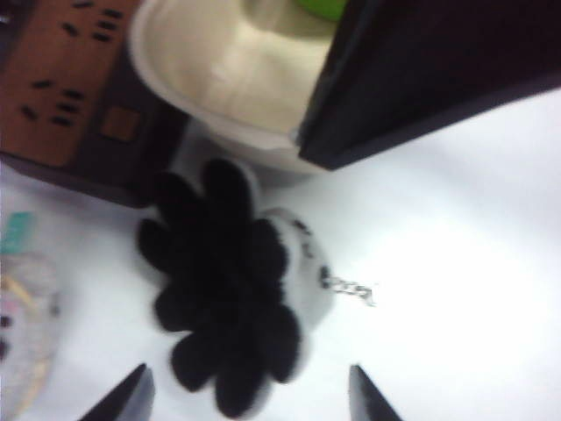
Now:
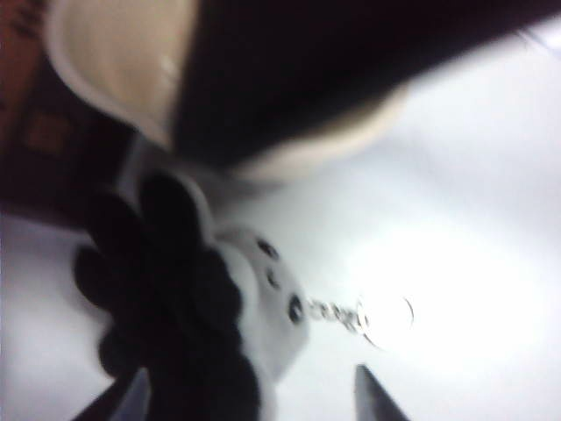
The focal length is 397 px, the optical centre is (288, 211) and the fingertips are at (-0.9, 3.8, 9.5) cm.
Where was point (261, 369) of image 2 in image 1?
[301, 316]
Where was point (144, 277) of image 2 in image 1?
[201, 243]
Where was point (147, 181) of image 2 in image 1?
[210, 164]
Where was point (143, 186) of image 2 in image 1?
[204, 167]
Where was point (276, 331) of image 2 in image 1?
[310, 292]
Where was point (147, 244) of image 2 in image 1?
[206, 215]
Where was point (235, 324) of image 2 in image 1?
[281, 279]
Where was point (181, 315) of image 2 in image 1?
[234, 272]
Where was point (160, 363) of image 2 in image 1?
[210, 313]
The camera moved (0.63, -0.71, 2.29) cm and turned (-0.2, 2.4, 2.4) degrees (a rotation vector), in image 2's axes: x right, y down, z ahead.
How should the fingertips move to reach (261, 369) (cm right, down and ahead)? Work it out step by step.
In image 1: (301, 316)
Lens distortion: small
Corrected for the turn = (301, 316) rotated by (0.2, -2.4, -2.4) degrees = (289, 314)
Disparity in y = 314 - 369 = -55 px
Pixels from centre = 314 - 211 = 103 px
Depth = (focal length × move down - pixels from centre × move ahead) / disparity = (397 × (-0.71) - 103 × 2.29) / (-55) = (-281.87 - 235.87) / (-55) = -517.74 / (-55) = 9.4 cm
Right of the camera = (x - centre x) × depth / focal length = (261 - 288) × 9.4 / 397 = -0.6 cm
Down from the camera = (y - centre y) × depth / focal length = (369 - 211) × 9.4 / 397 = 3.7 cm
From the fingertips = (right, down, depth) - fingertips = (-0.6, 3.7, 9.4) - (-0.9, 3.8, 9.5) = (0.3, -0.1, -0.1) cm
Between the fingers? yes
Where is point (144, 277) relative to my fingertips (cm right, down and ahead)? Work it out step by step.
In image 1: (201, 243)
Lens distortion: small
Corrected for the turn = (201, 243) rotated by (0.2, -2.4, -2.4) degrees = (185, 246)
Disparity in x = 185 - 144 = 41 px
Pixels from centre = 185 - 288 = -103 px
Depth = (focal length × move right - pixels from centre × move ahead) / disparity = (397 × 0.63 - (-103) × 2.29) / 41 = (250.11 - (-235.87)) / 41 = 485.98 / 41 = 11.9 cm
Right of the camera = (x - centre x) × depth / focal length = (144 - 288) × 11.9 / 397 = -4.3 cm
Down from the camera = (y - centre y) × depth / focal length = (277 - 211) × 11.9 / 397 = 2.0 cm
From the fingertips = (right, down, depth) - fingertips = (-4.3, 2.0, 11.9) - (-0.9, 3.8, 9.5) = (-3.4, -1.8, 2.4) cm
Between the fingers? no
